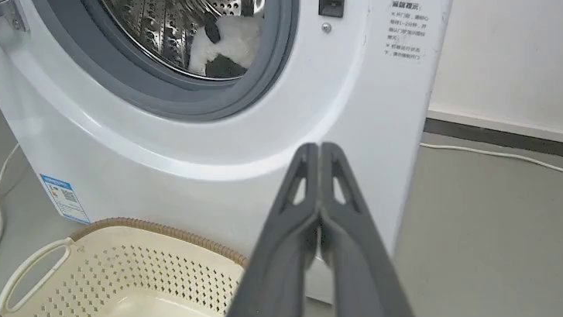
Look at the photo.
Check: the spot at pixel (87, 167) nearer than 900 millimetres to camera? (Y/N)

Y

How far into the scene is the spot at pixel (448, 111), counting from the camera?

897 millimetres

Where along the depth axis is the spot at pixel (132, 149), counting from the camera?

550 millimetres

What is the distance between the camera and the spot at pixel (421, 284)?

643 millimetres

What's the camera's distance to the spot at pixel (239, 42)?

561 millimetres

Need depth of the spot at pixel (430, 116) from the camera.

915 millimetres

